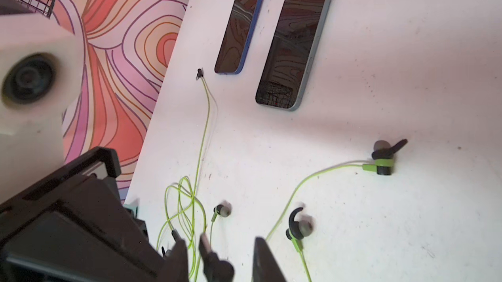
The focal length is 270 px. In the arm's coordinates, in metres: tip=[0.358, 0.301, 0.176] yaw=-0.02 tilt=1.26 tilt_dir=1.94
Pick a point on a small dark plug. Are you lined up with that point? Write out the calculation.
Small dark plug: pixel (216, 269)
Going straight down, the gripper lands at: (406, 280)
Offset right in the picture: about -0.002 m
Offset up in the picture: about -0.004 m
Picture right, in the arm's axes = (cos(yaw), sin(yaw)) = (cos(-0.02), sin(-0.02)) = (1.000, -0.020)
Picture up, in the arm's axes = (-sin(yaw), cos(yaw)) = (0.020, 1.000)
Move = offset right * picture right + offset up * picture up = -0.002 * (1.000, -0.020) + (-0.004) * (0.020, 1.000) = (-0.002, -0.004) m
New position = tip + move = (0.358, 0.301) + (-0.002, -0.004) = (0.356, 0.297) m
Length of the move = sqrt((-0.002)^2 + (-0.004)^2) = 0.004 m
Lined up (within 0.02 m)? 0.004 < 0.02, so yes
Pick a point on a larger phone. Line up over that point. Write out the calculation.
Larger phone: pixel (295, 46)
Going straight down, the gripper lands at: (406, 280)
Offset right in the picture: about -0.038 m
Offset up in the picture: about 0.230 m
Picture right, in the arm's axes = (cos(yaw), sin(yaw)) = (cos(-0.02), sin(-0.02)) = (1.000, -0.020)
Picture up, in the arm's axes = (-sin(yaw), cos(yaw)) = (0.020, 1.000)
Move = offset right * picture right + offset up * picture up = -0.038 * (1.000, -0.020) + 0.230 * (0.020, 1.000) = (-0.033, 0.231) m
New position = tip + move = (0.358, 0.301) + (-0.033, 0.231) = (0.325, 0.532) m
Length of the move = sqrt((-0.033)^2 + 0.231^2) = 0.233 m
Lined up already (within 0.02 m)? 0.233 >= 0.02, so no
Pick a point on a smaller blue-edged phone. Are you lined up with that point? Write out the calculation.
Smaller blue-edged phone: pixel (240, 27)
Going straight down, the gripper lands at: (406, 280)
Offset right in the picture: about -0.125 m
Offset up in the picture: about 0.339 m
Picture right, in the arm's axes = (cos(yaw), sin(yaw)) = (cos(-0.02), sin(-0.02)) = (1.000, -0.020)
Picture up, in the arm's axes = (-sin(yaw), cos(yaw)) = (0.020, 1.000)
Move = offset right * picture right + offset up * picture up = -0.125 * (1.000, -0.020) + 0.339 * (0.020, 1.000) = (-0.118, 0.342) m
New position = tip + move = (0.358, 0.301) + (-0.118, 0.342) = (0.240, 0.643) m
Length of the move = sqrt((-0.118)^2 + 0.342^2) = 0.362 m
Lined up (within 0.02 m)? 0.362 >= 0.02, so no
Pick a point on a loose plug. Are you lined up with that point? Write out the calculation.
Loose plug: pixel (200, 74)
Going straight down, the gripper lands at: (406, 280)
Offset right in the picture: about -0.246 m
Offset up in the picture: about 0.323 m
Picture right, in the arm's axes = (cos(yaw), sin(yaw)) = (cos(-0.02), sin(-0.02)) = (1.000, -0.020)
Picture up, in the arm's axes = (-sin(yaw), cos(yaw)) = (0.020, 1.000)
Move = offset right * picture right + offset up * picture up = -0.246 * (1.000, -0.020) + 0.323 * (0.020, 1.000) = (-0.240, 0.328) m
New position = tip + move = (0.358, 0.301) + (-0.240, 0.328) = (0.118, 0.629) m
Length of the move = sqrt((-0.240)^2 + 0.328^2) = 0.406 m
Lined up (within 0.02 m)? 0.406 >= 0.02, so no
